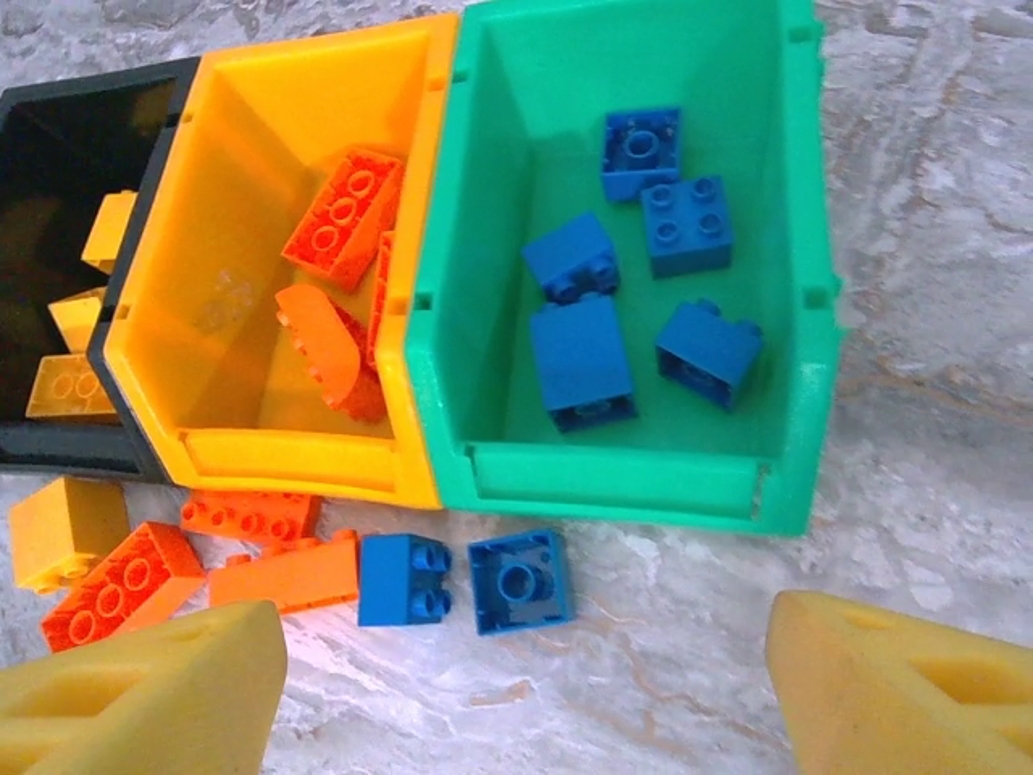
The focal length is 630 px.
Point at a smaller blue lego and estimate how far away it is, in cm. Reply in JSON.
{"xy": [522, 577], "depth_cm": 22.6}
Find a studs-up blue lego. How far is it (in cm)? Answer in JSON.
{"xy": [404, 565], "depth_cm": 22.2}
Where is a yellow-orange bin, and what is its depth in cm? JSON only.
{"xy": [220, 391], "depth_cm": 27.0}
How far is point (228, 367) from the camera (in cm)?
27.4
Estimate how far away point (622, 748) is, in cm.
21.3
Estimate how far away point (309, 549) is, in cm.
23.4
